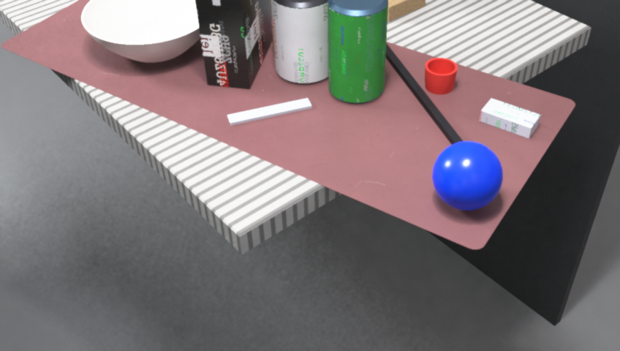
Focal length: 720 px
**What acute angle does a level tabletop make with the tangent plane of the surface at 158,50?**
58 degrees.

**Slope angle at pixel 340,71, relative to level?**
90 degrees.

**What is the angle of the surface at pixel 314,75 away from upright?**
0 degrees.

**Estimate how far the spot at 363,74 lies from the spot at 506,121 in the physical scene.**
165 millimeters.

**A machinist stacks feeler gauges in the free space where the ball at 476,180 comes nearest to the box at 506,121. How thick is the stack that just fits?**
94 millimeters.

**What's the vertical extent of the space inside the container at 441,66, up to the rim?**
25 millimeters.

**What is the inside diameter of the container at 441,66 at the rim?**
32 millimeters.

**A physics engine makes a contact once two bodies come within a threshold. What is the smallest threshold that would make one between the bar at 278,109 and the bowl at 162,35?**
118 millimeters.

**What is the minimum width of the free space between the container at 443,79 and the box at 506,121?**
51 millimeters.

